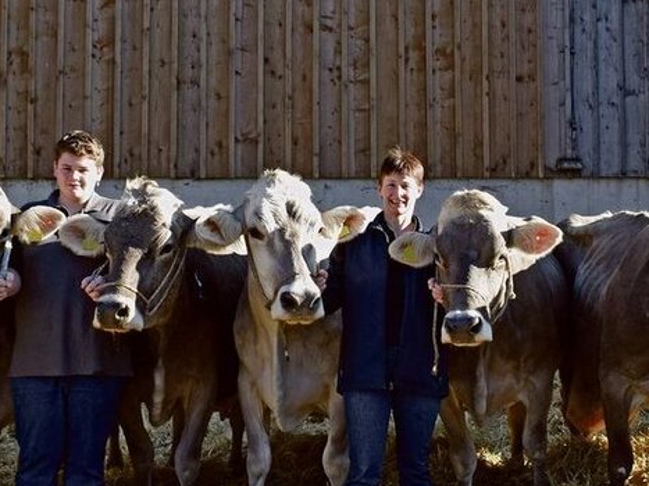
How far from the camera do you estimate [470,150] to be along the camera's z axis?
1117cm

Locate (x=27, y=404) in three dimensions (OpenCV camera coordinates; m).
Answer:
(-1.28, 0.69, 5.61)

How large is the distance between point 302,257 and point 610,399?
1815mm

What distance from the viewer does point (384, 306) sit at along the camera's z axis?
5.56 meters

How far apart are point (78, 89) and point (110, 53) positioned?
422 mm

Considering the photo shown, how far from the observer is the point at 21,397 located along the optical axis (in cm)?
563

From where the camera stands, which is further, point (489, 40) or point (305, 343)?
point (489, 40)

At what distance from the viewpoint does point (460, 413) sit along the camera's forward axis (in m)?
6.24

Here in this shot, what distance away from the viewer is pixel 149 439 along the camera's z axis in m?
6.51

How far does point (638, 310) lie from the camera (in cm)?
645

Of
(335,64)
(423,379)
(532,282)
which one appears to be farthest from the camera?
(335,64)

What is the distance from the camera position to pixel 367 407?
5.49m

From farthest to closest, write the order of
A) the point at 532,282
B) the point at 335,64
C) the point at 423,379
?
the point at 335,64 → the point at 532,282 → the point at 423,379

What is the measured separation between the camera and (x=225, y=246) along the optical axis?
236 inches

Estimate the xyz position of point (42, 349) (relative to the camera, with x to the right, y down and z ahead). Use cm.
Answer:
(-122, 45, 562)

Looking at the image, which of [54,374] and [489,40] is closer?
[54,374]

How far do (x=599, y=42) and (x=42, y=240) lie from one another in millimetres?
6799

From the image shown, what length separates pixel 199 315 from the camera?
257 inches

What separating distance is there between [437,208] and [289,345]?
520cm

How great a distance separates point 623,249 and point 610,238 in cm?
38

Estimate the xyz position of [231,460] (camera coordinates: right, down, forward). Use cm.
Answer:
(-53, 124, 746)

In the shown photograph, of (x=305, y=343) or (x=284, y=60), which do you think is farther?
(x=284, y=60)

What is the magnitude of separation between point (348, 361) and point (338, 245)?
0.55 meters
